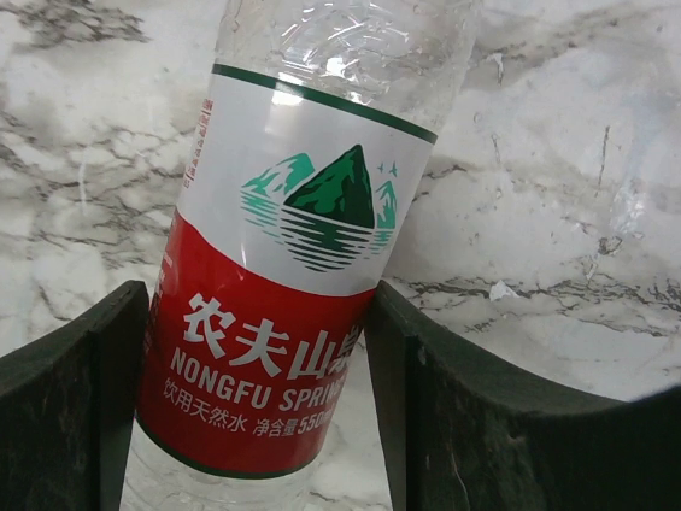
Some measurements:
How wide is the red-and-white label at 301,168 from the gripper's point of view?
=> 0.047 m
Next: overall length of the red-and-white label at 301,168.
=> 0.087 m
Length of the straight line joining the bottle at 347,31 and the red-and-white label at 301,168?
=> 0.028 m
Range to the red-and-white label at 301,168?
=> 0.104 m
